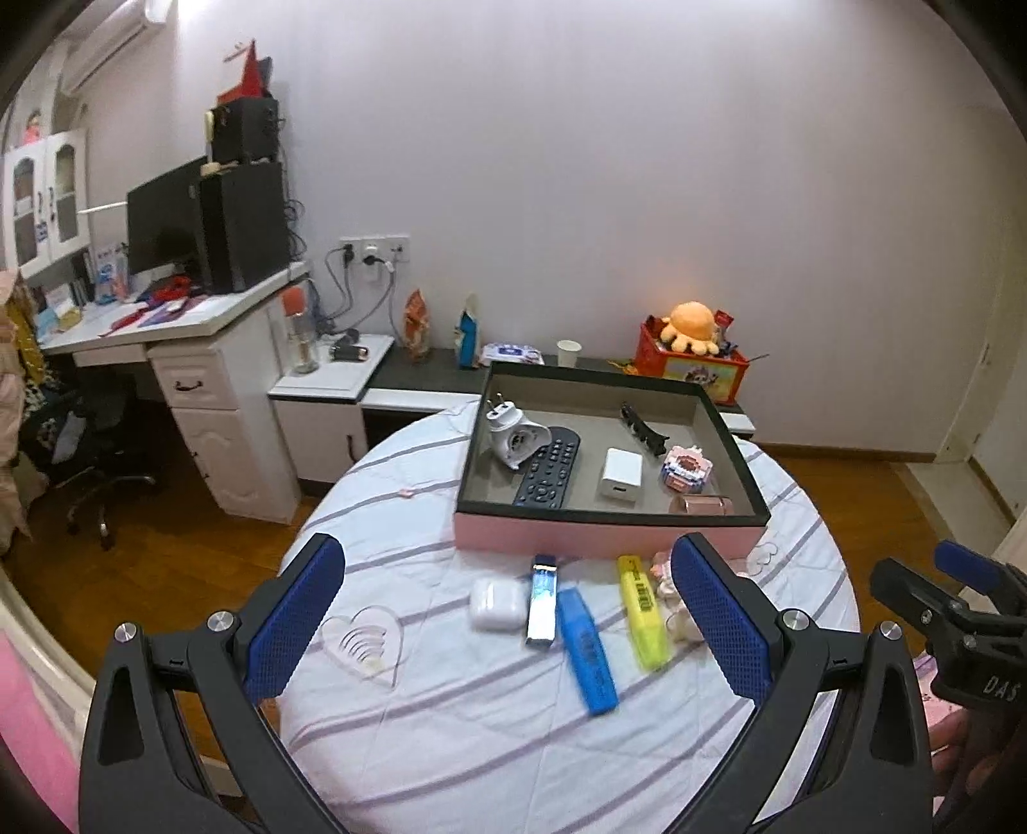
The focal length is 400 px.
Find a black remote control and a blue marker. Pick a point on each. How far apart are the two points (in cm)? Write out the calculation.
Black remote control: pixel (543, 487), depth ≈ 36.7 cm
Blue marker: pixel (579, 632), depth ≈ 25.4 cm
Offset across the image ≈ 9.2 cm
Depth offset = 36.7 − 25.4 = 11.3 cm
Straight-line distance = √(offset across the image² + depth offset²) = √(9.2² + 11.3²) = 14.6 cm
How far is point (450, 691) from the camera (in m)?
0.222
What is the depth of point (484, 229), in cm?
110.5
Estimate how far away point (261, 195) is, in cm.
84.6
